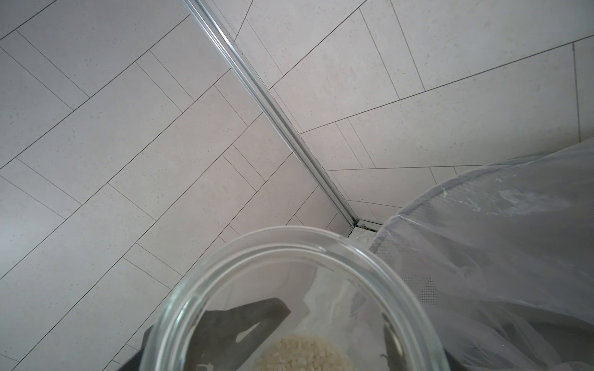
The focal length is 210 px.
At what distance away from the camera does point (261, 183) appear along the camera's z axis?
23.10 inches

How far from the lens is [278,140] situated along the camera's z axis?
1.967 ft

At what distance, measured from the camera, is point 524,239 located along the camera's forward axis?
0.192m

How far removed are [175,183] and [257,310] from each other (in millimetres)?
477

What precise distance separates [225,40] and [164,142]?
0.263 metres

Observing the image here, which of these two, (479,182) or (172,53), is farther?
(172,53)

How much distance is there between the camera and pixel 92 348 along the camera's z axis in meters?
0.421

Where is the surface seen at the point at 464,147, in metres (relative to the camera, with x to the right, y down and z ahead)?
(0.245, -0.051, 0.319)

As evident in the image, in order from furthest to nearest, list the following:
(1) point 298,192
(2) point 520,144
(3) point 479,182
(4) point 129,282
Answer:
1. (1) point 298,192
2. (4) point 129,282
3. (2) point 520,144
4. (3) point 479,182

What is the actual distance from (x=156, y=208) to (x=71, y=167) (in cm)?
16.8

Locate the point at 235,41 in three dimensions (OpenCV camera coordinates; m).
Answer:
(-0.142, -0.306, 0.488)

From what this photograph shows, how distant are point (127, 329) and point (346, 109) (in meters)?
0.666

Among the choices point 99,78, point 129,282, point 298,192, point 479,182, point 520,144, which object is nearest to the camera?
point 479,182

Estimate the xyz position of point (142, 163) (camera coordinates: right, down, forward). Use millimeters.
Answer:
(-349, -45, 457)

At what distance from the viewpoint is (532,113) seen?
9.47 inches

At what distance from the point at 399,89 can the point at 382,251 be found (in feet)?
0.747

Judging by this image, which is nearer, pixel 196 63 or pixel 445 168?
pixel 445 168

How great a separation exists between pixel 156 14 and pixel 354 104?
1.509ft

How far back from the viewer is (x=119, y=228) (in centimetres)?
44.2

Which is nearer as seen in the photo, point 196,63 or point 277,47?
point 277,47

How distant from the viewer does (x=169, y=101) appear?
47.4 centimetres

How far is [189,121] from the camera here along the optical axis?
49.5 cm

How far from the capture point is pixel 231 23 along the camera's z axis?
457mm
